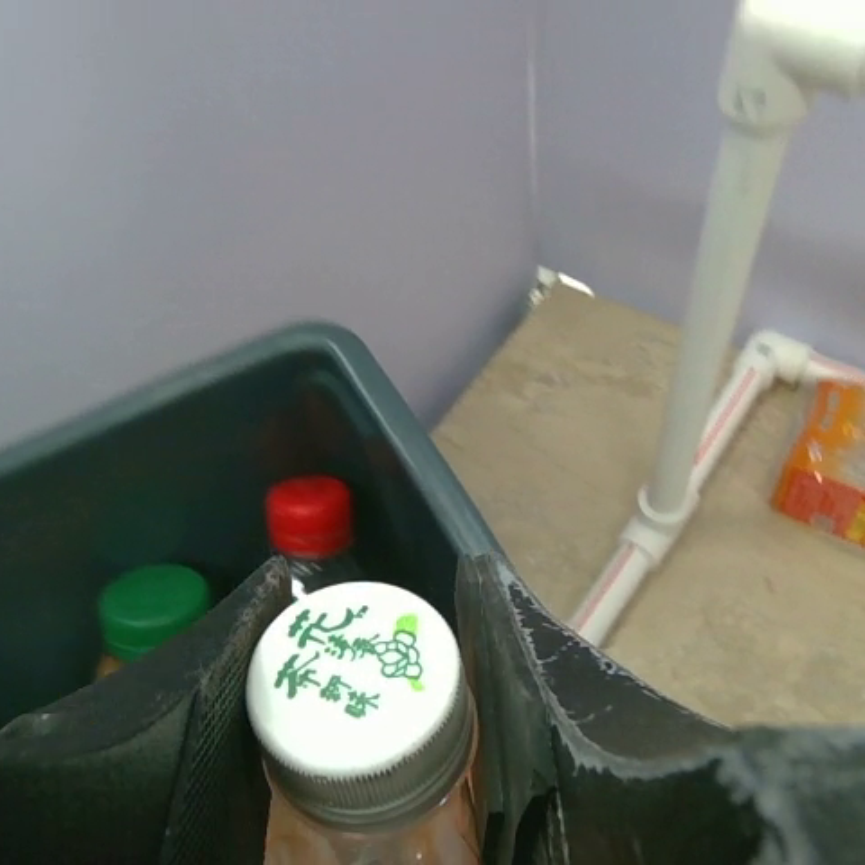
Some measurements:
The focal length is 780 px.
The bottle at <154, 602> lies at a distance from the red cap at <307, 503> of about 68 millimeters.
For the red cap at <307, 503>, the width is 31 millimeters.
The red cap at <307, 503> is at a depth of 290 millimeters.
